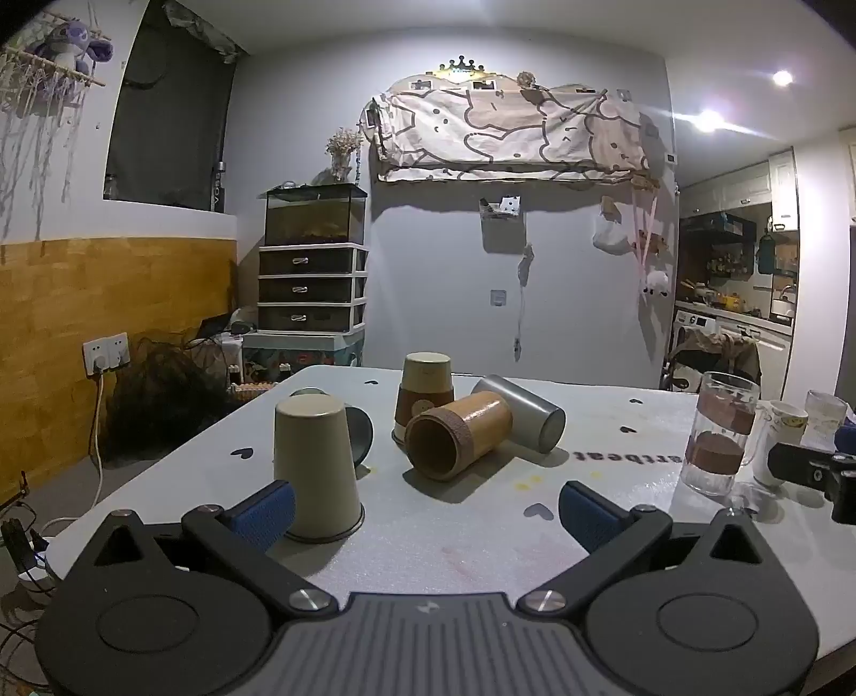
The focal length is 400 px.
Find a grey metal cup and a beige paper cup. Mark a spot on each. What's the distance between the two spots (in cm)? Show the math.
Grey metal cup: pixel (521, 412), depth ≈ 45.3 cm
Beige paper cup: pixel (316, 471), depth ≈ 28.2 cm
Gap in the image plane ≈ 19.4 cm
Depth gap = 45.3 − 28.2 = 17.1 cm
Straight-line distance = √(gap in the image plane² + depth gap²) = √(19.4² + 17.1²) = 25.9 cm
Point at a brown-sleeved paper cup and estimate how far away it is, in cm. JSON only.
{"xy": [425, 393], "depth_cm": 45.4}
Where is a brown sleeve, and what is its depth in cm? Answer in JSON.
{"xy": [717, 454], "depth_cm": 34.1}
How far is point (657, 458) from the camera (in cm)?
44.5
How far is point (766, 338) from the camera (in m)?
1.688
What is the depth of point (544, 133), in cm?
108.3
